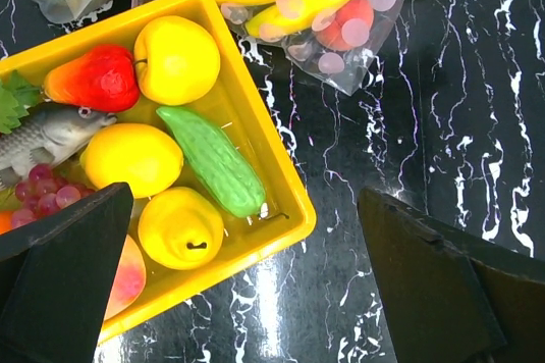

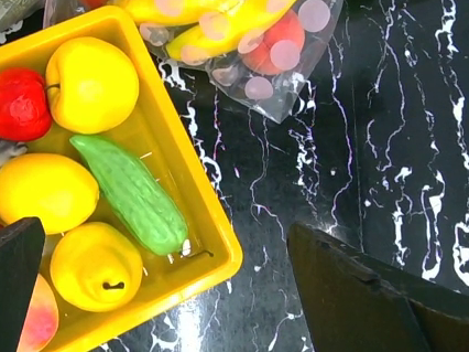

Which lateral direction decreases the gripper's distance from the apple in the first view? Left.
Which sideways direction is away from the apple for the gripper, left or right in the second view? Right.
